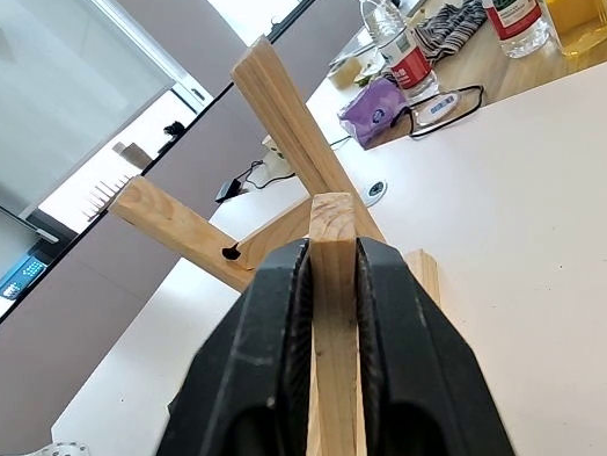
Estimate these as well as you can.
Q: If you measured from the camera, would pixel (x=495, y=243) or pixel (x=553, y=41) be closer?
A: pixel (x=495, y=243)
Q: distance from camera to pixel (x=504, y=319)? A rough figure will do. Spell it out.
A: twenty-six centimetres
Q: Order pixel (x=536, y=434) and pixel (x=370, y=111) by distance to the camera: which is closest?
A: pixel (x=536, y=434)
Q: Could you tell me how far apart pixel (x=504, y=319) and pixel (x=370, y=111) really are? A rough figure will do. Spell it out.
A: fifty-one centimetres
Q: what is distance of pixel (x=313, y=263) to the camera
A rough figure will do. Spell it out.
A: nine centimetres
